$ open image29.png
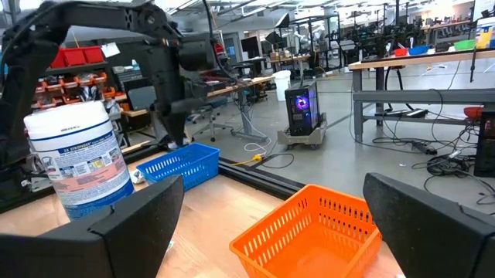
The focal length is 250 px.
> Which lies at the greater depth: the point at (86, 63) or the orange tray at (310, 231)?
the point at (86, 63)
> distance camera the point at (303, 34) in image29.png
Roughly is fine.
about 458 centimetres
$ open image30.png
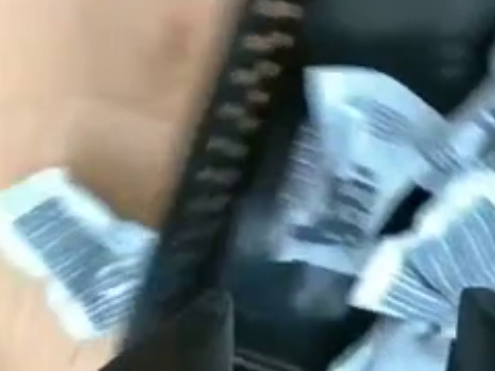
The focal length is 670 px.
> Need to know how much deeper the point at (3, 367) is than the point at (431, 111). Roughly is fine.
about 5 centimetres
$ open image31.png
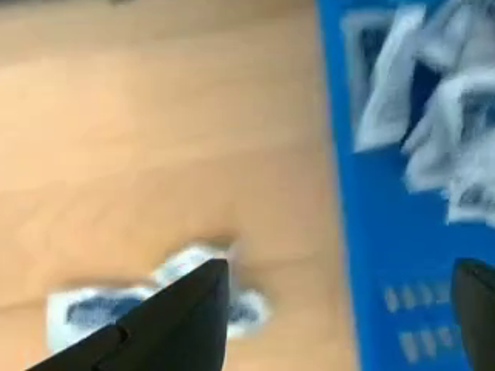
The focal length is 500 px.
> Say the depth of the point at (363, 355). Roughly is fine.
about 16 centimetres
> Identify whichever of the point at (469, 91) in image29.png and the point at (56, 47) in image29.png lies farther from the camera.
the point at (469, 91) in image29.png
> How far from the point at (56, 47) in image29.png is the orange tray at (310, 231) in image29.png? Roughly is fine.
about 60 centimetres
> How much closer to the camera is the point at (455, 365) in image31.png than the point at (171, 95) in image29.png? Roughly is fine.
33 centimetres
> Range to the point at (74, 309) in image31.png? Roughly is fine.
about 21 centimetres
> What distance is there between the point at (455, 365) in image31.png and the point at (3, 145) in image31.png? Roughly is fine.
about 18 centimetres
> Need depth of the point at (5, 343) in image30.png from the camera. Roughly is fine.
about 20 centimetres
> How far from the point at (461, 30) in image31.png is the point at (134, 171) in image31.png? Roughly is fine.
about 13 centimetres
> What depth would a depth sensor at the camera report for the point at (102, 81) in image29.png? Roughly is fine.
about 185 centimetres
